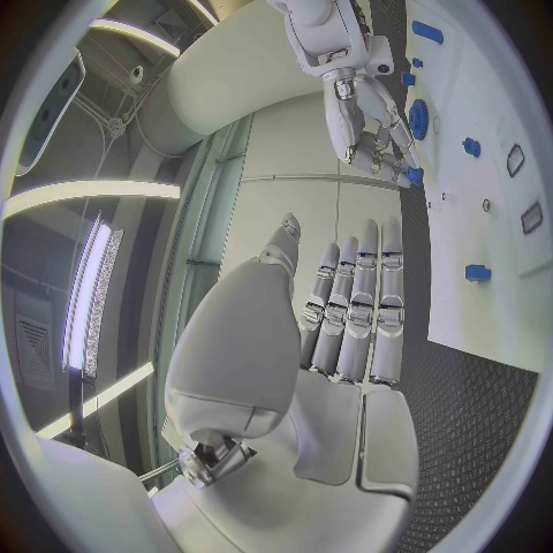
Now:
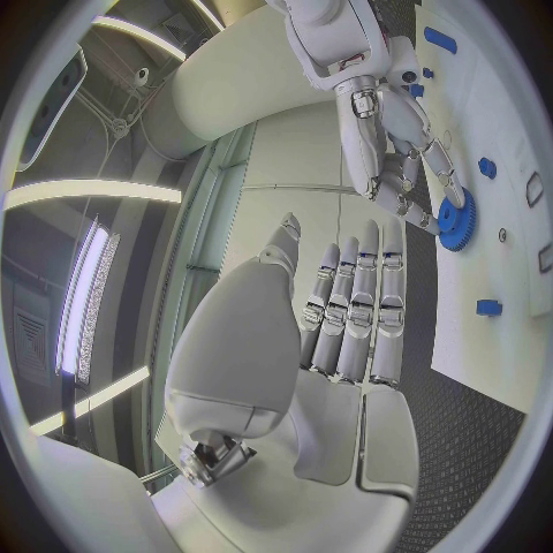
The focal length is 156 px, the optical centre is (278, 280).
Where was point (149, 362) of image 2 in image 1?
[153, 358]
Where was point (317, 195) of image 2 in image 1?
[315, 185]
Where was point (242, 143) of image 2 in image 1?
[239, 136]
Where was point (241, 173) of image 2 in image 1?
[239, 166]
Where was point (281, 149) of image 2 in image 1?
[278, 140]
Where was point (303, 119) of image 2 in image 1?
[300, 109]
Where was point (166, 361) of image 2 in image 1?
[169, 356]
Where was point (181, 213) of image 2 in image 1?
[180, 209]
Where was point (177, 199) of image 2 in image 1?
[176, 195]
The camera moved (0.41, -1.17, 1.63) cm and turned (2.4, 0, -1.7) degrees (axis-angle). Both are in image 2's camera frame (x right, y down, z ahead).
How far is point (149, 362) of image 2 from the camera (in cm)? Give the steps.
In image 1: (153, 358)
Lens distortion: too large to triangulate
Depth by eye ≈ 130.3 cm
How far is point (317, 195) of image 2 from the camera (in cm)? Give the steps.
In image 1: (315, 185)
Lens distortion: too large to triangulate
Depth by eye ≈ 106.9 cm
